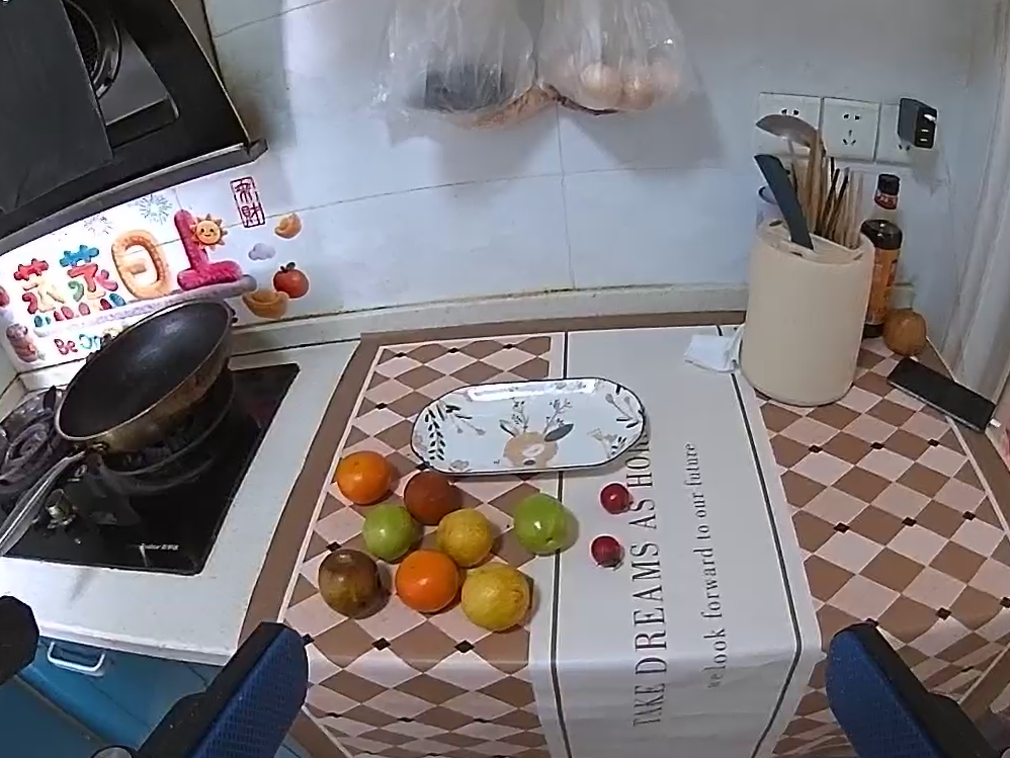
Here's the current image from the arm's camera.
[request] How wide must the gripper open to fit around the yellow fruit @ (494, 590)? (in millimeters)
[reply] About 65 millimeters across.
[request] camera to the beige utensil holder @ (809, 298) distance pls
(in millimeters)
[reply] Approximately 659 millimeters.
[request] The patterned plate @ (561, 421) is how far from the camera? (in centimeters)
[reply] Estimated at 76.9 centimeters.
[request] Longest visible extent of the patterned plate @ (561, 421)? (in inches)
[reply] It measures roughly 11.1 inches.
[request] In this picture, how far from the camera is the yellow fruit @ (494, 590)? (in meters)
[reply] Roughly 0.552 meters from the viewpoint.
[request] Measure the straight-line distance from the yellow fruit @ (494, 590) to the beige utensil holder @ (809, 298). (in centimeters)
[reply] It's about 46.6 centimeters.
